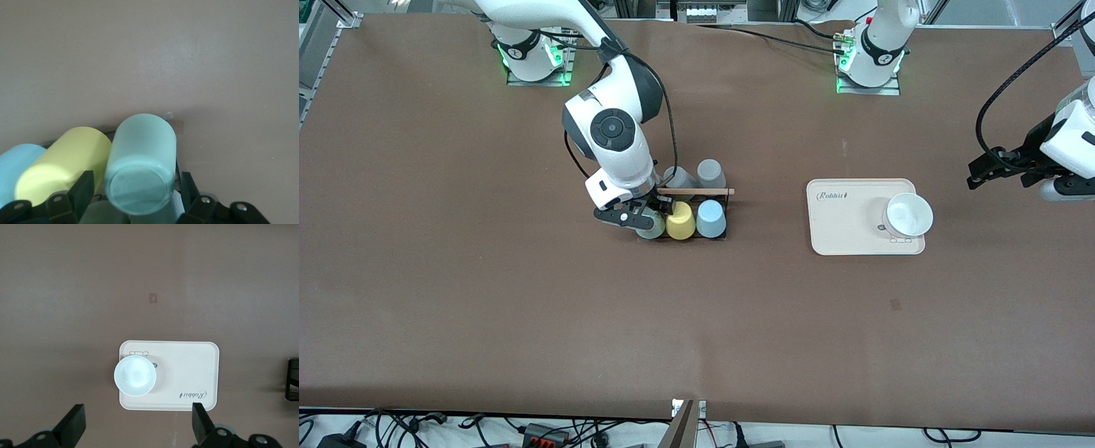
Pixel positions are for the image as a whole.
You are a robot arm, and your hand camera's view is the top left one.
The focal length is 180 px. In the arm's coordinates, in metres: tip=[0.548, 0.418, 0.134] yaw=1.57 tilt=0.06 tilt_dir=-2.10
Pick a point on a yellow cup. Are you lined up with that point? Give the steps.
Yellow cup: pixel (65, 163)
Where the gripper would land: (138, 178)
Gap right in the image: about -0.058 m
Gap up in the image: about 0.021 m
Image right, in the arm's axes = (cos(yaw), sin(yaw)) = (cos(1.57), sin(1.57)) = (0.001, 1.000)
Image up, in the arm's axes = (-sin(yaw), cos(yaw)) = (-1.000, 0.001)
Move = gap right * image right + gap up * image up = -0.058 * (0.001, 1.000) + 0.021 * (-1.000, 0.001) = (-0.021, -0.058) m
New position = tip + move = (0.548, 0.418) + (-0.021, -0.058) = (0.527, 0.360) m
Length of the move = sqrt((-0.021)^2 + (-0.058)^2) = 0.062 m
Lined up (within 0.02 m)? 0.062 >= 0.02, so no
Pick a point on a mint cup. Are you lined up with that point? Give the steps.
Mint cup: pixel (143, 154)
Where the gripper would land: (138, 178)
Gap right in the image: about 0.006 m
Gap up in the image: about 0.029 m
Image right, in the arm's axes = (cos(yaw), sin(yaw)) = (cos(1.57), sin(1.57)) = (0.001, 1.000)
Image up, in the arm's axes = (-sin(yaw), cos(yaw)) = (-1.000, 0.001)
Move = gap right * image right + gap up * image up = 0.006 * (0.001, 1.000) + 0.029 * (-1.000, 0.001) = (-0.029, 0.006) m
New position = tip + move = (0.548, 0.418) + (-0.029, 0.006) = (0.519, 0.424) m
Length of the move = sqrt((-0.029)^2 + 0.006^2) = 0.030 m
Lined up (within 0.02 m)? 0.030 >= 0.02, so no
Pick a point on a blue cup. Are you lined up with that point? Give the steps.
Blue cup: pixel (18, 161)
Where the gripper would land: (138, 178)
Gap right in the image: about -0.127 m
Gap up in the image: about 0.009 m
Image right, in the arm's axes = (cos(yaw), sin(yaw)) = (cos(1.57), sin(1.57)) = (0.001, 1.000)
Image up, in the arm's axes = (-sin(yaw), cos(yaw)) = (-1.000, 0.001)
Move = gap right * image right + gap up * image up = -0.127 * (0.001, 1.000) + 0.009 * (-1.000, 0.001) = (-0.009, -0.127) m
New position = tip + move = (0.548, 0.418) + (-0.009, -0.127) = (0.539, 0.291) m
Length of the move = sqrt((-0.009)^2 + (-0.127)^2) = 0.127 m
Lined up (within 0.02 m)? 0.127 >= 0.02, so no
